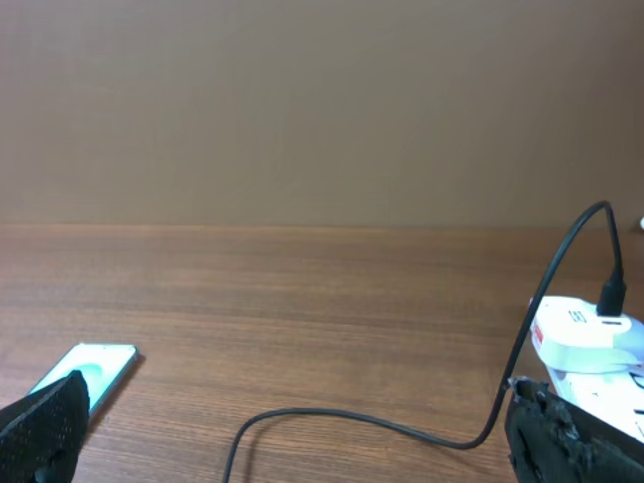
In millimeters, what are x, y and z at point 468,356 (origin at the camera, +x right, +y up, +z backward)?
(127, -100, -384)

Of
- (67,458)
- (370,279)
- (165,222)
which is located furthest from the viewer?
(165,222)

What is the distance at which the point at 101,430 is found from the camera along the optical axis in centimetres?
32.0

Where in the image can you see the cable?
(417, 434)

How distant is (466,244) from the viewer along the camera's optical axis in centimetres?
57.7

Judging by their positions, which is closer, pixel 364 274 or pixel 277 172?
pixel 364 274

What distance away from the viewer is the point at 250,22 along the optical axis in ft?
1.781

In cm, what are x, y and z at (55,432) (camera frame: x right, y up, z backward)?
(-5.1, -3.6, -8.0)

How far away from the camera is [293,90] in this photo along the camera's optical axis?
0.574 metres

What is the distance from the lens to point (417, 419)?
1.060ft

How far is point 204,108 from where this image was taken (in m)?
0.599

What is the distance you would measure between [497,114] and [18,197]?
0.753 m

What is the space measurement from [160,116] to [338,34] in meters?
0.274

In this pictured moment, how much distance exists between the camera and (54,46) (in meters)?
0.584

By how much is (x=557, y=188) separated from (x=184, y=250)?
1.678ft

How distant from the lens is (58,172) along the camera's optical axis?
67.3 centimetres

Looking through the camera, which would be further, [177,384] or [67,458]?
[177,384]

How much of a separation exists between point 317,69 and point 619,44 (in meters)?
0.349
